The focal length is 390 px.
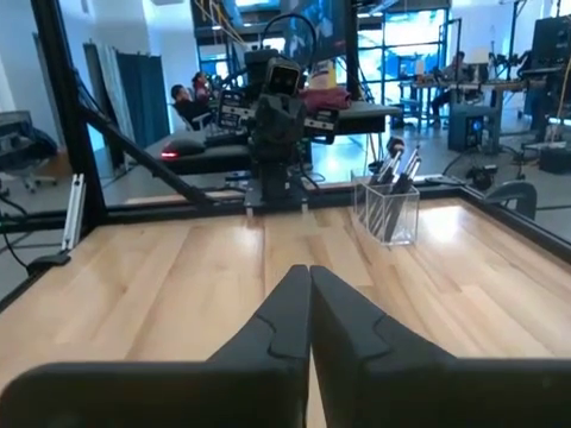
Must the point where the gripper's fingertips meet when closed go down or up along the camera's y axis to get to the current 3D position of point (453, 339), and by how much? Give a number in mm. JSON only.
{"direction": "down", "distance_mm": 104}

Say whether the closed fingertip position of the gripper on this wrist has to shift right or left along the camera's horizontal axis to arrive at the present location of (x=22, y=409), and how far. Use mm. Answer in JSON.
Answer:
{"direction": "left", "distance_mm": 31}

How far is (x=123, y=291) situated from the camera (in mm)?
503

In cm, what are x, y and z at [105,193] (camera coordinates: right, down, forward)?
(-41.1, -4.7, 86.3)

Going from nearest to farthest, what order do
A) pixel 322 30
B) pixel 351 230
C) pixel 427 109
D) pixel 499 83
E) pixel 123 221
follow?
1. pixel 351 230
2. pixel 123 221
3. pixel 322 30
4. pixel 499 83
5. pixel 427 109

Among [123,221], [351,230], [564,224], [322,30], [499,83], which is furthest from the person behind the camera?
[499,83]

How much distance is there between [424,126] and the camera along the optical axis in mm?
5119

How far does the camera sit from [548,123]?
414.7 centimetres

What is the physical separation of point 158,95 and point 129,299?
5.200 meters

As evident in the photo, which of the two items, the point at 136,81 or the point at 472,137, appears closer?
the point at 472,137

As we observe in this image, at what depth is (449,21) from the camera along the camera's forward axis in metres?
4.710

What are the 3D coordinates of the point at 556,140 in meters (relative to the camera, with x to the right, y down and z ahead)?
(2.826, -0.764, 4.089)

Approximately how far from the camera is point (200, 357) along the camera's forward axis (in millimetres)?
373

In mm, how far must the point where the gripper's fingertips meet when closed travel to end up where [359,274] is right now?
416

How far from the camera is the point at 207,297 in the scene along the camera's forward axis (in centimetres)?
47.7

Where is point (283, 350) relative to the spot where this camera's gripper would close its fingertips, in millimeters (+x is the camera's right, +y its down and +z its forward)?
(-7, 3, -48)

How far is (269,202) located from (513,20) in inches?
199.61

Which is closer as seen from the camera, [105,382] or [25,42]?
[105,382]

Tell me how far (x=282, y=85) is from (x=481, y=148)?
4309 millimetres

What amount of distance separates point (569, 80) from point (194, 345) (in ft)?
15.667

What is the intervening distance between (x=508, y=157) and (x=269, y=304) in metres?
4.649

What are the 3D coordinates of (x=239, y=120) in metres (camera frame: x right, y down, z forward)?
(-0.071, -0.144, 0.593)

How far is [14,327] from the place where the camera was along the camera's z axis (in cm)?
43.7

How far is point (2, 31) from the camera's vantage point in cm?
432.8

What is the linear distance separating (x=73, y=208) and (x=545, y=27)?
493.8 centimetres

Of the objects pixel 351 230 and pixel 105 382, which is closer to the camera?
pixel 105 382

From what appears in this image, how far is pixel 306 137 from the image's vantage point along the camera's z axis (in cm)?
61.4
